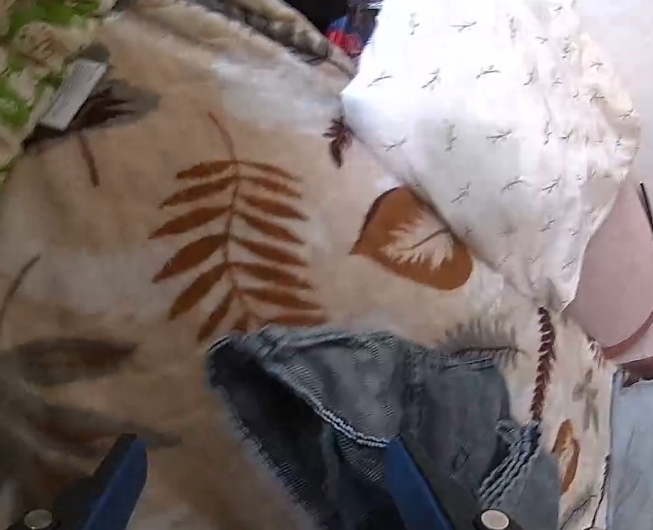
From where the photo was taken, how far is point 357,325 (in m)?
0.267

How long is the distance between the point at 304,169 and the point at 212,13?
152 mm

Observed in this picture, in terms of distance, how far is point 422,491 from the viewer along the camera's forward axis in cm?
8.2

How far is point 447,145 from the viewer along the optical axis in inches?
12.92

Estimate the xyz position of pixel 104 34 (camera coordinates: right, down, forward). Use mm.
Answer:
(-148, -178, 220)

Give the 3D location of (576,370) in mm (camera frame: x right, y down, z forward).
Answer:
(417, 147, 538)

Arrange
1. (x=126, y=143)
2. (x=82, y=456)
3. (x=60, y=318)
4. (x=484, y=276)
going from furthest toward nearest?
(x=484, y=276) → (x=126, y=143) → (x=60, y=318) → (x=82, y=456)

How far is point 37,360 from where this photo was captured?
5.47 inches

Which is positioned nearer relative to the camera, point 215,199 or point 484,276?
point 215,199

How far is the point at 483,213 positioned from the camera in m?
0.362

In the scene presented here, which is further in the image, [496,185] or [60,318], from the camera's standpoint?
[496,185]

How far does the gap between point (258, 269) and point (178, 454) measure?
116mm

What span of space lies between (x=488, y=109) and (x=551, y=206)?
0.120 m

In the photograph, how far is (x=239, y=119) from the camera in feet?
0.886

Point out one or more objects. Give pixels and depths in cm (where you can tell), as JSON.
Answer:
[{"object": "white pillow", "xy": [501, 104], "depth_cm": 31.1}, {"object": "leaf-print bedspread", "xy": [168, 277], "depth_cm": 19.6}, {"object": "pants", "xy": [354, 393]}]

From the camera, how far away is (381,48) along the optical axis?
0.304 metres

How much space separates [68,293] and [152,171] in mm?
89

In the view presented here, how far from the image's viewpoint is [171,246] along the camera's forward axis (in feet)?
0.668
